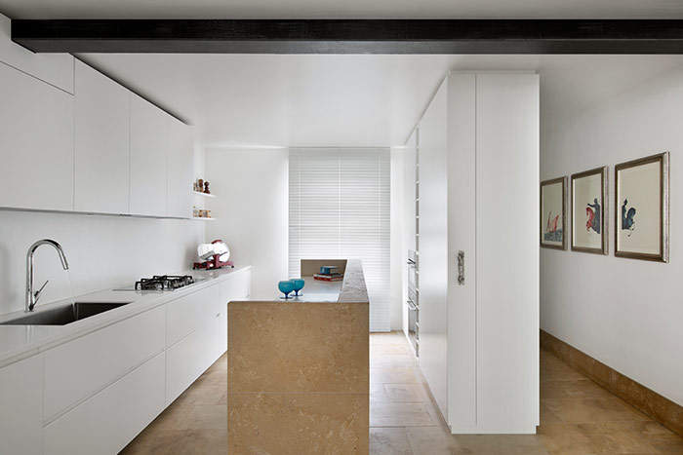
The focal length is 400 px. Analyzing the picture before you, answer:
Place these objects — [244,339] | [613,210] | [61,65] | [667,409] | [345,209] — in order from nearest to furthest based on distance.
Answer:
[244,339] → [61,65] → [667,409] → [613,210] → [345,209]

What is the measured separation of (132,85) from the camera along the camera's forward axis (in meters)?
3.01

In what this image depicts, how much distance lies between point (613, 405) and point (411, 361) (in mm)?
1760

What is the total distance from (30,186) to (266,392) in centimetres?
162

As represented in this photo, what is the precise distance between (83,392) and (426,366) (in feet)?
8.38

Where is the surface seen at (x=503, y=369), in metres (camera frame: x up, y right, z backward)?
(-0.96, 1.09, -2.65)

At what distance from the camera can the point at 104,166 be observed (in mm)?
2670

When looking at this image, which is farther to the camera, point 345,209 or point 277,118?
point 345,209

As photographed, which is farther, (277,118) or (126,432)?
(277,118)

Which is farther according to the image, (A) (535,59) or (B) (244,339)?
(A) (535,59)

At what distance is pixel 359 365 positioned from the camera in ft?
6.11

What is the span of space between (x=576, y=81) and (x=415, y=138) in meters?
1.63

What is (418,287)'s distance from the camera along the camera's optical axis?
4.03m

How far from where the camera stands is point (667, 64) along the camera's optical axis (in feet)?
8.61

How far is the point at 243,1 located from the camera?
189 cm

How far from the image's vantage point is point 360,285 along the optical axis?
8.09 ft

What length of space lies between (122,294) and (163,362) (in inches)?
23.2

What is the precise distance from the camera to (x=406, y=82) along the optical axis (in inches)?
114

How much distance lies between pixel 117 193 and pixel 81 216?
0.33 metres

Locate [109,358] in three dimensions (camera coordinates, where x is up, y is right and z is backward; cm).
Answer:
(-76, -134, -229)

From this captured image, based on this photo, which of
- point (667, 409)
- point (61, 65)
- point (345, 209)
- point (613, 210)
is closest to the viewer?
point (61, 65)

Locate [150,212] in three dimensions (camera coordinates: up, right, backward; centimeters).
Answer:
(12, -159, -330)

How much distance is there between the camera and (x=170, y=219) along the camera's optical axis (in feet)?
13.9
